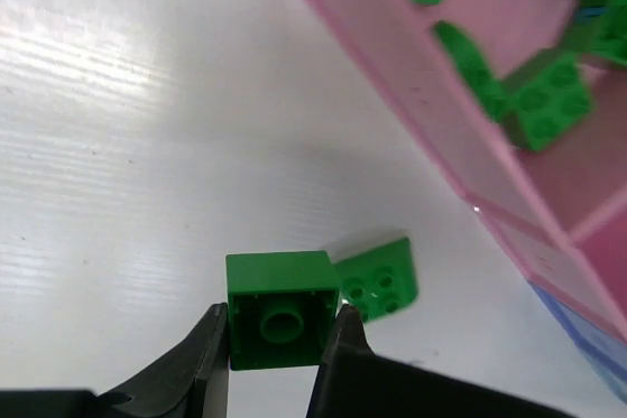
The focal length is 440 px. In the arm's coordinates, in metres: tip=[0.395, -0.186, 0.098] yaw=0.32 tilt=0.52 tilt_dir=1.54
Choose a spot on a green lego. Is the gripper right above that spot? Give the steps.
Green lego: at (284, 294)
Spot straight below the gripper: (226, 241)
Error right in the image ≈ 0.009 m
Error up in the image ≈ 0.015 m (measured parallel to the ground, though from here the point appears below the landing spot)
Image right, in the arm's axes = (cos(yaw), sin(yaw)) = (cos(0.32), sin(0.32)) = (0.949, 0.315)
Image up, in the arm's axes = (-sin(yaw), cos(yaw)) = (-0.315, 0.949)
Move = error right × image right + error up × image up = 0.009 × (0.949, 0.315) + 0.015 × (-0.315, 0.949) = (0.004, 0.017) m
Goal = tip + move = (0.395, -0.186) + (0.004, 0.017) = (0.399, -0.169) m
Length of the move = √(0.004² + 0.017²) = 0.017 m
Lined up (within 0.02 m)? 0.017 < 0.02, so yes
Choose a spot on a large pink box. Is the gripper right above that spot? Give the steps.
Large pink box: at (575, 238)
Spot straight below the gripper: (226, 241)
Error right in the image ≈ 0.130 m
Error up in the image ≈ 0.019 m
Image right, in the arm's axes = (cos(yaw), sin(yaw)) = (cos(0.32), sin(0.32)) = (0.949, 0.315)
Image up, in the arm's axes = (-sin(yaw), cos(yaw)) = (-0.315, 0.949)
Move = error right × image right + error up × image up = 0.130 × (0.949, 0.315) + 0.019 × (-0.315, 0.949) = (0.117, 0.059) m
Goal = tip + move = (0.395, -0.186) + (0.117, 0.059) = (0.512, -0.127) m
Length of the move = √(0.117² + 0.059²) = 0.131 m
Lined up (within 0.02 m)? 0.131 ≥ 0.02, so no
